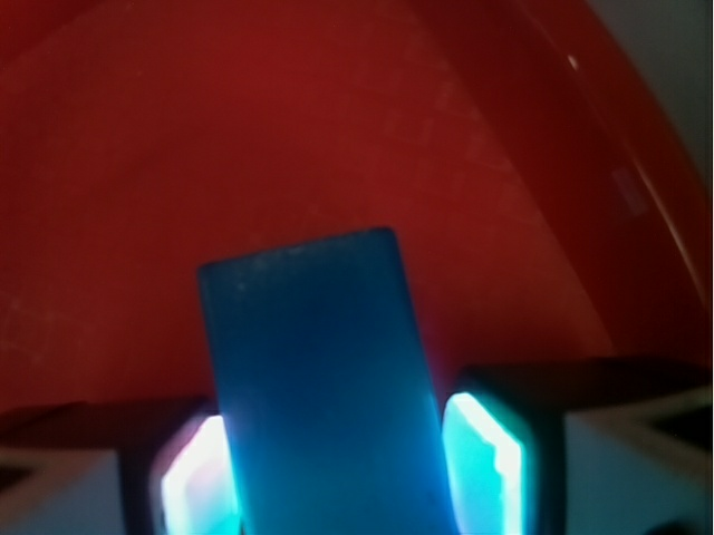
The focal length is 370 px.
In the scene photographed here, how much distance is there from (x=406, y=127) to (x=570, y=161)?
0.133ft

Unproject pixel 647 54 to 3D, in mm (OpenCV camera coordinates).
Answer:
(85, -60, 89)

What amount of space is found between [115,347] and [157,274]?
22 mm

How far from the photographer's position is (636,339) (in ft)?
0.273

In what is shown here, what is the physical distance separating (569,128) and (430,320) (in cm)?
5.7

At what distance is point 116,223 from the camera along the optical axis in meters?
0.094

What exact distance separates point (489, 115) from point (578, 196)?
3.0 cm

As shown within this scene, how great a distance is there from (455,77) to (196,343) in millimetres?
95

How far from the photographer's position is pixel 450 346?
0.089 metres

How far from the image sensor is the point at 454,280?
0.297 ft

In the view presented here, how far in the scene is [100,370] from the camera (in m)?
0.091

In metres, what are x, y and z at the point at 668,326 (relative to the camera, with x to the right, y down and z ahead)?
(0.077, 0.012, 0.079)

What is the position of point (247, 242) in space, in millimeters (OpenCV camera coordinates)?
(-23, -8, 92)

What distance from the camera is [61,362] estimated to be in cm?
9.2

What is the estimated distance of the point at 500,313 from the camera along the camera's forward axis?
8.9 centimetres

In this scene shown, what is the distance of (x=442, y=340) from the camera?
89 millimetres

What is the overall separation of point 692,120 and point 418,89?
0.247ft

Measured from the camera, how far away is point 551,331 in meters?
0.089
